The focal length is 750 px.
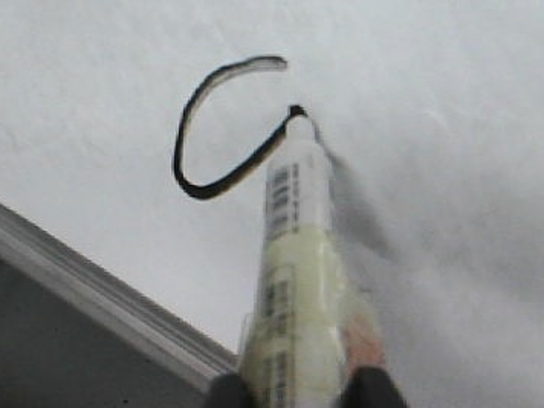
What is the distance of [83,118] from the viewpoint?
225mm

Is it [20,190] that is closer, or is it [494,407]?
[494,407]

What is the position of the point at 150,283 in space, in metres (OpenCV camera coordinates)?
(-0.038, 0.025, 0.237)

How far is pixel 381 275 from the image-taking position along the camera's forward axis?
18.7 centimetres

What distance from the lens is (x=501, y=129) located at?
0.16m

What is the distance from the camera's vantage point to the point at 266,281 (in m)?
0.13

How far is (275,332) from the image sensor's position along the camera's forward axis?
11.4 centimetres

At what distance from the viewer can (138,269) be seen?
237 mm

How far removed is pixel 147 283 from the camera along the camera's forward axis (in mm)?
238

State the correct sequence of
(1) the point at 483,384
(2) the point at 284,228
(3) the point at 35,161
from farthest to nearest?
1. (3) the point at 35,161
2. (1) the point at 483,384
3. (2) the point at 284,228

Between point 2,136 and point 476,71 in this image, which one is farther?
point 2,136

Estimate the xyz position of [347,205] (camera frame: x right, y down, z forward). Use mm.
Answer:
(19, 0, 185)

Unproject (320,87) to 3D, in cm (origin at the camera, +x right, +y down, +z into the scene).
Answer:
(1.1, -2.7, 17.7)

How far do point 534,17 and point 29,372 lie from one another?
3.789 ft

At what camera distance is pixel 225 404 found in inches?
3.98

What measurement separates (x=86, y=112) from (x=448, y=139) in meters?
0.11

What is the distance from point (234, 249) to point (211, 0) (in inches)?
2.67

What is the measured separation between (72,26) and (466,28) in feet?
0.38

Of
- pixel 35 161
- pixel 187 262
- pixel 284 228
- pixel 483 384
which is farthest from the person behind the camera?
pixel 35 161

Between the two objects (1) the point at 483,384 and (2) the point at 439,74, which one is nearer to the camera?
(2) the point at 439,74

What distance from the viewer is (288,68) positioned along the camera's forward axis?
7.07 inches

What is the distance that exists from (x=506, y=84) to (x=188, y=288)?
4.58 inches
